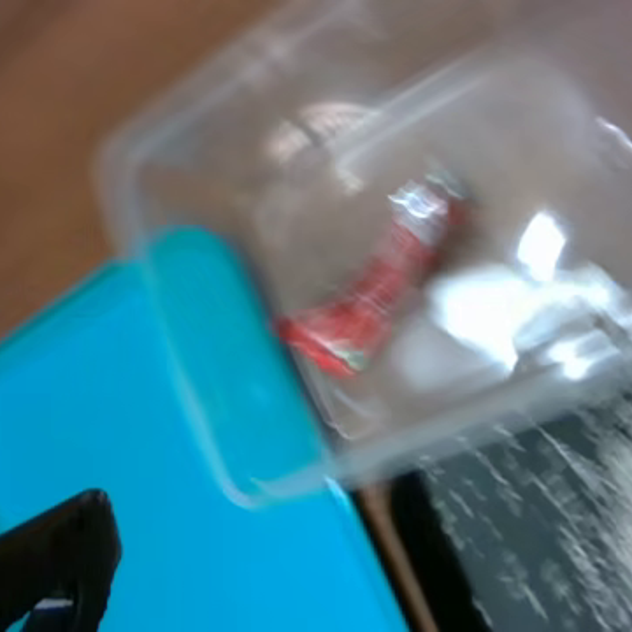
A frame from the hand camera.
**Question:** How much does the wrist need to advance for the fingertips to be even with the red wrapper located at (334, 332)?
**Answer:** Approx. 8.6 in.

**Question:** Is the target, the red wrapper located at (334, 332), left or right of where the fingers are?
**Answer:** Left.

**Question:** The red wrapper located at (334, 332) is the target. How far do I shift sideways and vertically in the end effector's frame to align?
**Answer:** Left 1.2 in, down 2.9 in.

